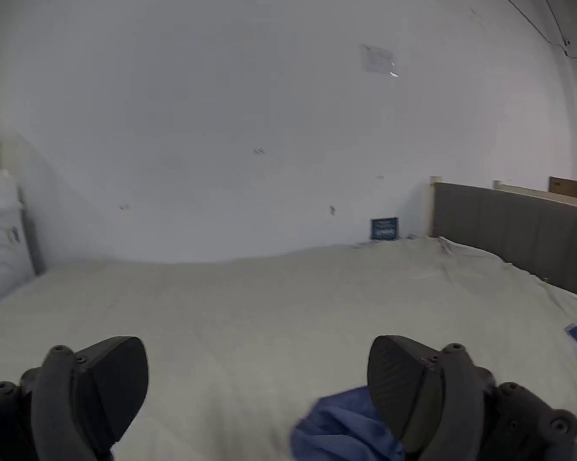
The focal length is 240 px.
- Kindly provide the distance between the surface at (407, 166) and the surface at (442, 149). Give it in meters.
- 0.318 m
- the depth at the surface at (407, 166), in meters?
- 1.220 m
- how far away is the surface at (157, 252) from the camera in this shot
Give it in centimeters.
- 102.4 cm
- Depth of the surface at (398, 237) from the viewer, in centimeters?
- 129.9 cm
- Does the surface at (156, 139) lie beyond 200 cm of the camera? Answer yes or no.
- No
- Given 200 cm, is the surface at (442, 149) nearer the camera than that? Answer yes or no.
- Yes
